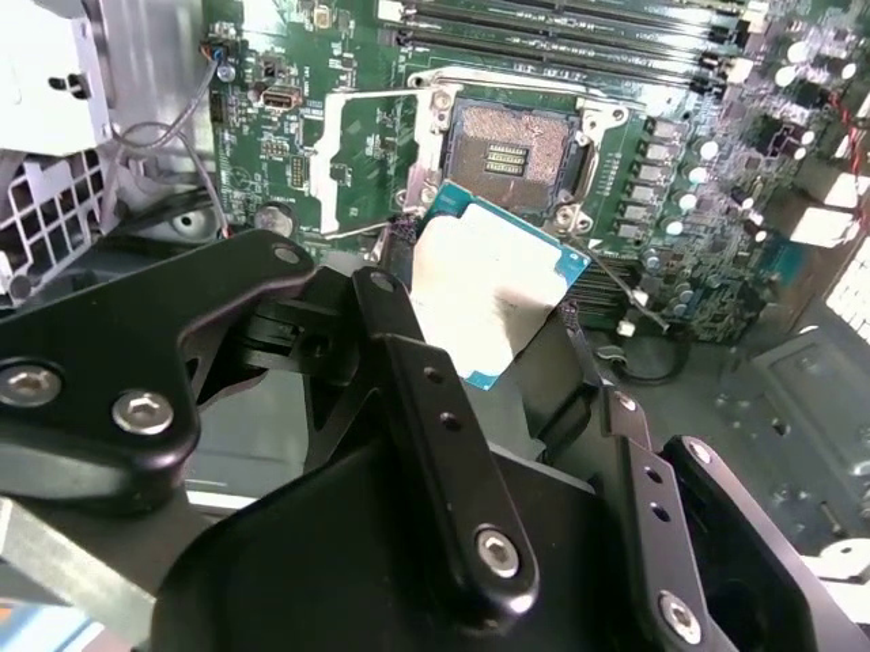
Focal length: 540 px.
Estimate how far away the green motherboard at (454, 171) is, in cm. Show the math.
True size ≈ 28.8 cm
Endpoints: (219, 171), (799, 171)
Size in pixels = 799 - 219 = 580 px
Distance = focal length × true size / size in pixels = 540 × 28.8 / 580 = 26.8 cm
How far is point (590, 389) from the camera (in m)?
0.13
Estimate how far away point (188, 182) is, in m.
0.29
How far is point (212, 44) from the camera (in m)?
0.23
